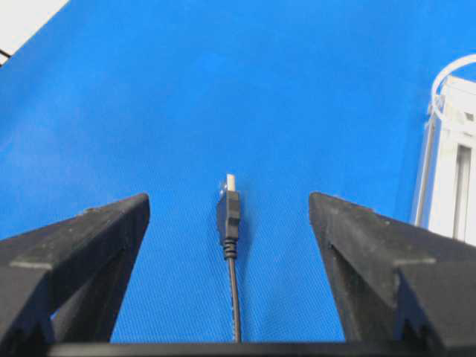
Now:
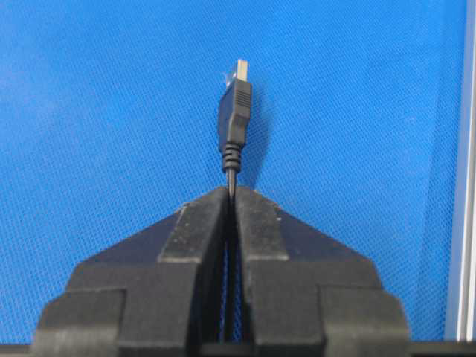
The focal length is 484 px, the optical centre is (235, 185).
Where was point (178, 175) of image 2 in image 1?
[188, 260]
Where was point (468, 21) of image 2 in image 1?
[420, 157]
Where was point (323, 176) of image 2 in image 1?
[298, 270]
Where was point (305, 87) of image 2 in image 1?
[290, 199]
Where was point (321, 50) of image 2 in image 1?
[306, 170]
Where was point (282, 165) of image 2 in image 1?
[267, 259]
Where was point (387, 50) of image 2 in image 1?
[357, 174]
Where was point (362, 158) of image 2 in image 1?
hidden
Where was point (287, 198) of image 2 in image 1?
[268, 285]
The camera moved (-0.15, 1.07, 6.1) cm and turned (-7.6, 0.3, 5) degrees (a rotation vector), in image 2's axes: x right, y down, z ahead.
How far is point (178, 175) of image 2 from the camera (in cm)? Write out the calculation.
Same point in image 1: (188, 260)
Lens distortion: small
Without the rotation = (188, 260) rotated by (7.6, -0.3, -5) degrees = (190, 199)
Shift in y = 199 - 175 = 24 px
Pixels from centre = 199 - 185 = 14 px
Depth = (focal length * move down - pixels from centre * move ahead) / shift = (484 * 1.07 - 14 * 6.1) / 24 = (517.88 - 85.4) / 24 = 432.48 / 24 = 18.0 cm
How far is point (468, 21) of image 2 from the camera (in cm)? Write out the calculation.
Same point in image 1: (420, 157)
Lens distortion: small
Without the rotation = (420, 157) rotated by (7.6, -0.3, -5) degrees = (415, 76)
Shift in y = 76 - 21 = 55 px
Pixels from centre = 76 - 185 = -109 px
Depth = (focal length * move down - pixels from centre * move ahead) / shift = (484 * 1.07 - (-109) * 6.1) / 55 = (517.88 - (-664.9)) / 55 = 1182.78 / 55 = 21.5 cm
